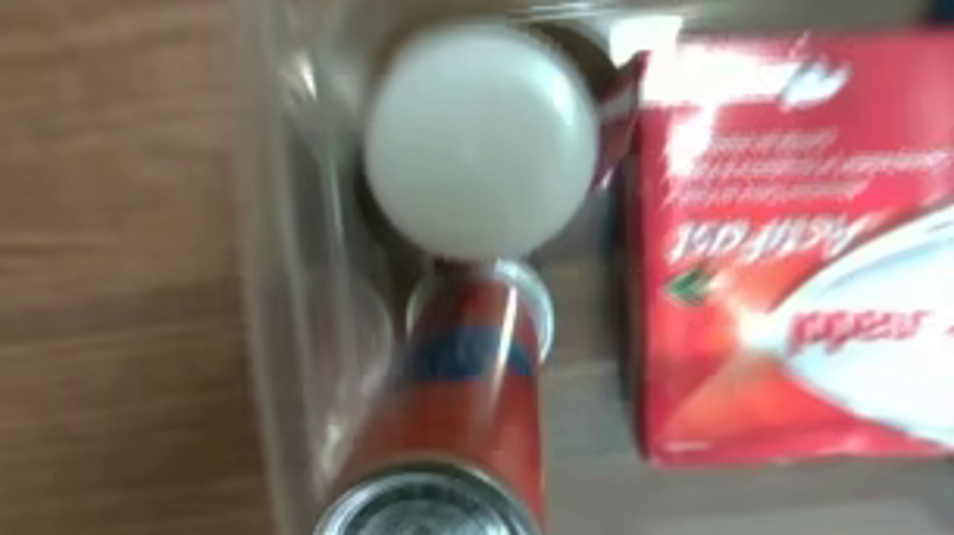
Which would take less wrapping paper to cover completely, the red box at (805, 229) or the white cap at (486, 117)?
the white cap

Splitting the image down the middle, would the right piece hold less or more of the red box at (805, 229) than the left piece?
more

